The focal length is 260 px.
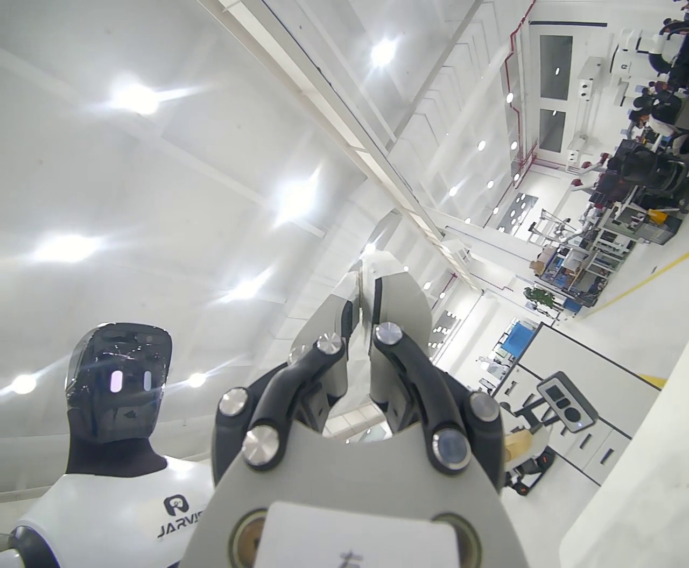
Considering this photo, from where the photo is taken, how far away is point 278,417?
0.07m

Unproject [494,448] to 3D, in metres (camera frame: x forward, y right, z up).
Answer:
(0.069, 0.037, -0.047)

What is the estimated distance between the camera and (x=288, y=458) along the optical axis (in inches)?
2.40

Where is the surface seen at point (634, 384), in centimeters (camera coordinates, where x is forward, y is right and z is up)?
(178.9, 200.4, -80.7)

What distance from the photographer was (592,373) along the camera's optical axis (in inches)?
75.89

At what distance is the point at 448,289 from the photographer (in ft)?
23.27

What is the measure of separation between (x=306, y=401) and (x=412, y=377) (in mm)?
36

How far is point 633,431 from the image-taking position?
170.3cm

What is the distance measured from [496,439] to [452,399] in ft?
0.05

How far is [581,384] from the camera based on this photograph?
1936 millimetres

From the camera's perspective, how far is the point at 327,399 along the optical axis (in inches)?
3.76

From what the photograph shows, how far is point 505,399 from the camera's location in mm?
2101

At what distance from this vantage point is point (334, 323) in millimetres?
105

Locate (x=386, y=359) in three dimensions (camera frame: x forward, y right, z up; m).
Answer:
(0.092, 0.011, -0.030)
